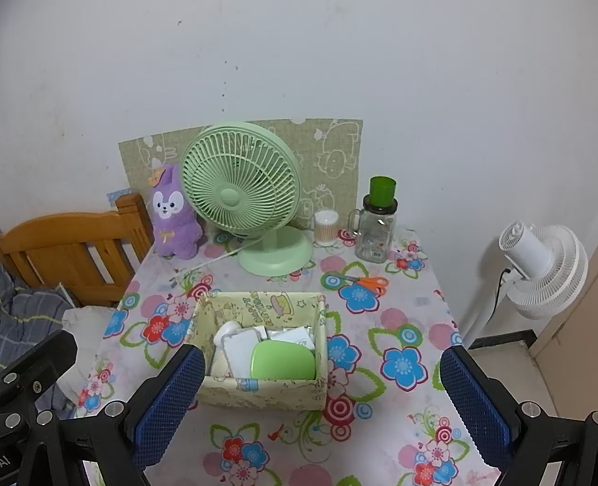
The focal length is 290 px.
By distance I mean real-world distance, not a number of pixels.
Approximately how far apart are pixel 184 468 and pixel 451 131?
847mm

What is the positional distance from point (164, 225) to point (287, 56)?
46.4 centimetres

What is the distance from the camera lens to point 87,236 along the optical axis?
28.56 inches

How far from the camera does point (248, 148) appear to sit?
0.408 metres

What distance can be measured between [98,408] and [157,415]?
491mm

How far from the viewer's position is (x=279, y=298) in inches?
17.24

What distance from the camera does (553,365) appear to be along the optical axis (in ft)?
2.911

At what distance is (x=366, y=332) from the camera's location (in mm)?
481

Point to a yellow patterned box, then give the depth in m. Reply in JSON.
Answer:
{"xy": [261, 397], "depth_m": 0.334}

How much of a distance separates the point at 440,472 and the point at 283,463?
22.4cm

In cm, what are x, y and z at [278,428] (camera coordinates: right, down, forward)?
(-3.4, 26.4, 34.9)

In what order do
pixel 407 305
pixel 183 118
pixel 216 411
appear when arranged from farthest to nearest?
pixel 183 118 > pixel 407 305 > pixel 216 411

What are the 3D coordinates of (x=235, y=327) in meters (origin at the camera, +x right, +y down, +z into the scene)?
(-0.104, 0.135, 0.443)

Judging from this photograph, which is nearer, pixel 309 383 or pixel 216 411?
pixel 309 383

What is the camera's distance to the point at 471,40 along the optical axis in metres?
0.436

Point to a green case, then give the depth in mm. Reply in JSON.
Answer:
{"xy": [283, 361], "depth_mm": 375}

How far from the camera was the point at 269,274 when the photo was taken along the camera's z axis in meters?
0.613

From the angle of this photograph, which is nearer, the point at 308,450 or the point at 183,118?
the point at 308,450

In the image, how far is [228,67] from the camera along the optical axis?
0.516 meters
